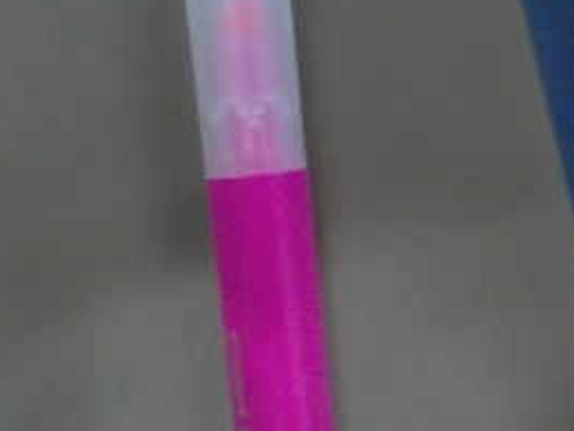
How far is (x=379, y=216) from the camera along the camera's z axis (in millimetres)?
164

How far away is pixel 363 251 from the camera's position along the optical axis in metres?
0.16

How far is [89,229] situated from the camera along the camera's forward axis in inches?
6.39

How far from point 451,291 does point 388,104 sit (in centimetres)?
3.1

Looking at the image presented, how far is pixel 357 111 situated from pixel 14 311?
0.06 m

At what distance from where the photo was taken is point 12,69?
16.1 cm

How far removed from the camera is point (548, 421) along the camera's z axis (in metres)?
0.17

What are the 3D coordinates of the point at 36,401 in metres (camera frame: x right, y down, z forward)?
(-0.041, 0.030, 0.163)

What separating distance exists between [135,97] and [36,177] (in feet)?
0.07

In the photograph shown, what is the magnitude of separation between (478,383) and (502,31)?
0.180 feet

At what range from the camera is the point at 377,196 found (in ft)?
0.54

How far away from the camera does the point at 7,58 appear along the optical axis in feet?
0.53

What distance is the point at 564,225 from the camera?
0.17 m

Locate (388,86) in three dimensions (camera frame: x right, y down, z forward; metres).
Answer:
(0.015, -0.020, 0.163)

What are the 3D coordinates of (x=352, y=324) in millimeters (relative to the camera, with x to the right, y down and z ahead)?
(11, 17, 165)

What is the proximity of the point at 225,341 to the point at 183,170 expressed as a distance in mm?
28

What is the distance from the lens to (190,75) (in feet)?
0.53
